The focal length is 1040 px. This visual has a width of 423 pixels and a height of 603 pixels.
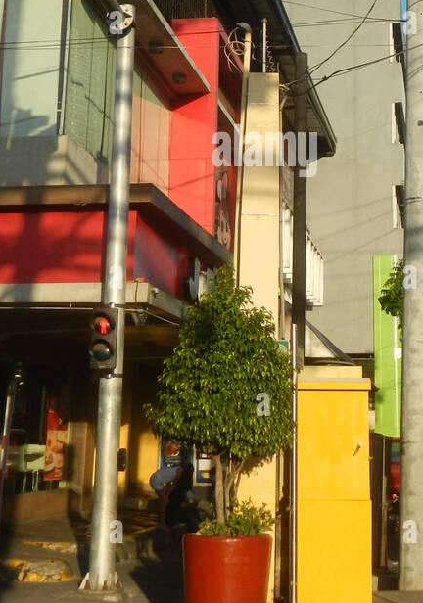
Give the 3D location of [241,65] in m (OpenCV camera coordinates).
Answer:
(0.58, -4.67, 20.16)

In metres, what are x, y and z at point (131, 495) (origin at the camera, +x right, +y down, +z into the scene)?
(-1.61, 3.93, 21.79)

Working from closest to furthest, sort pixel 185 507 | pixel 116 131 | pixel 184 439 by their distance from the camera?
1. pixel 184 439
2. pixel 116 131
3. pixel 185 507

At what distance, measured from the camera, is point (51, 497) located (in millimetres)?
18472

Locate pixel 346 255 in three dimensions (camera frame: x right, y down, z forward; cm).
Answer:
(469, -159, 3602)

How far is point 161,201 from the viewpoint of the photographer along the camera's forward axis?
13317 mm

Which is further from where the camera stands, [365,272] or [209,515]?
[365,272]

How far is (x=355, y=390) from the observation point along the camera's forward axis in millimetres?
9898

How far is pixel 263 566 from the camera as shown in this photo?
923 centimetres

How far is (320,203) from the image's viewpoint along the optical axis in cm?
3656

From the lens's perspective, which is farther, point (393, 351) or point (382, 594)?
point (393, 351)

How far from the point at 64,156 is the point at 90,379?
722 centimetres

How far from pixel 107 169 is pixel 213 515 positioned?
6.09m

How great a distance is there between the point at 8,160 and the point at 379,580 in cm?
702

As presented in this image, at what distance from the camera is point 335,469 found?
387 inches

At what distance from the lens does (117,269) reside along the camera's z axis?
11.5 metres

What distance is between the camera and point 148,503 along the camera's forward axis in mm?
21259

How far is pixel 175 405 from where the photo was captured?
9.91 meters

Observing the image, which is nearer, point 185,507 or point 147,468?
point 185,507

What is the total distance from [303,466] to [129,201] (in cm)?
445

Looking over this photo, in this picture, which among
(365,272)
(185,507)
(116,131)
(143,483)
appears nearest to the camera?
(116,131)

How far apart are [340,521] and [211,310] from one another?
7.61 ft

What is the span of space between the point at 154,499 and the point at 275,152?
8449mm
